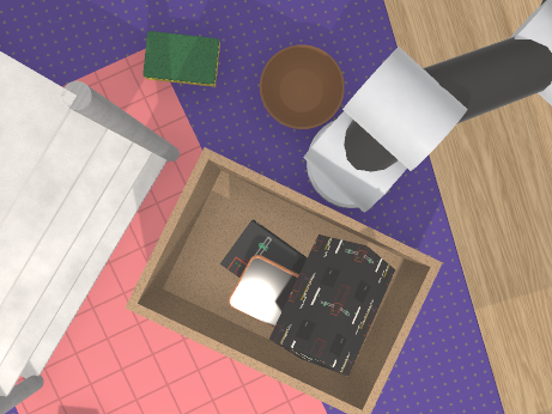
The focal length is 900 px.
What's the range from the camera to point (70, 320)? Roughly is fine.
1.2 metres

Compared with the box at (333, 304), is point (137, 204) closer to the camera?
No

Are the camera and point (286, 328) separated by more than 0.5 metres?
Yes

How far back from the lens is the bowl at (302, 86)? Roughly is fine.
1.2 metres

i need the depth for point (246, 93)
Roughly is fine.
1.2 metres

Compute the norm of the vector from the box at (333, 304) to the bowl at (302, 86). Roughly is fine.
0.4 metres

